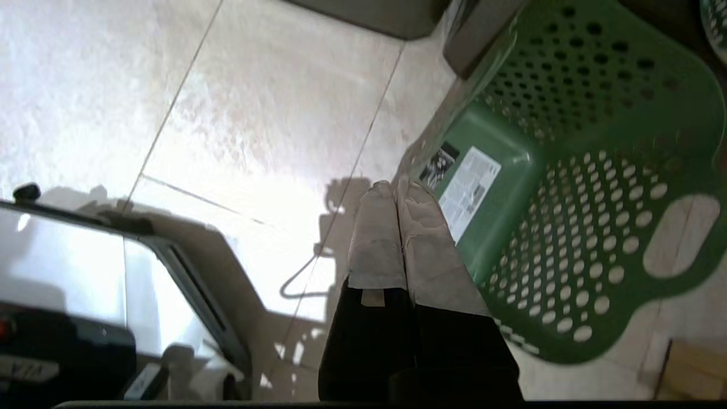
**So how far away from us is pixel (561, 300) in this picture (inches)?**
18.5 in

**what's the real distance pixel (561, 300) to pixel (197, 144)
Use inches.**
24.1 in

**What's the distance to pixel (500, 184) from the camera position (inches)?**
27.9 in

